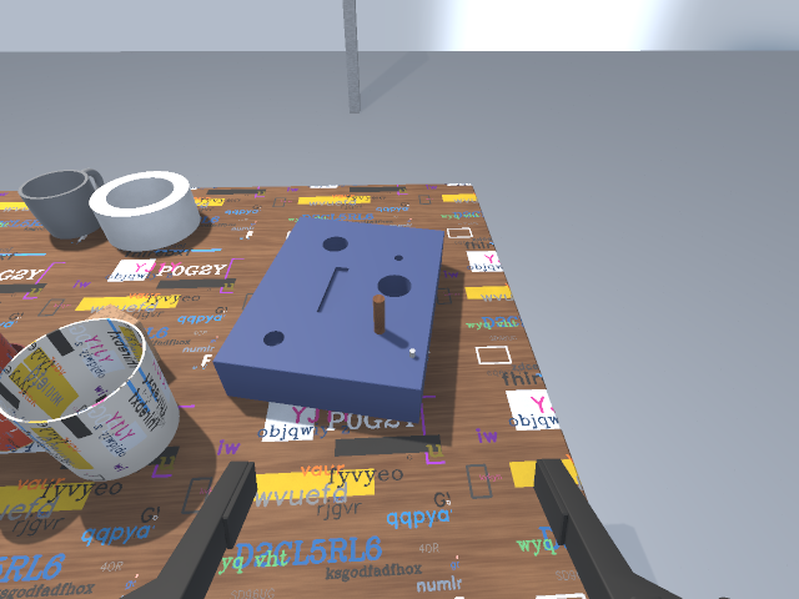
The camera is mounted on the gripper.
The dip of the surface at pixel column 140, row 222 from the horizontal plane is 90 deg.
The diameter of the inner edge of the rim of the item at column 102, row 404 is 85 millimeters.
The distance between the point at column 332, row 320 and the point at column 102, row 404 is 172 millimeters.
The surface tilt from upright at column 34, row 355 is 1 deg.
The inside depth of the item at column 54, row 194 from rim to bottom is 55 millimeters.
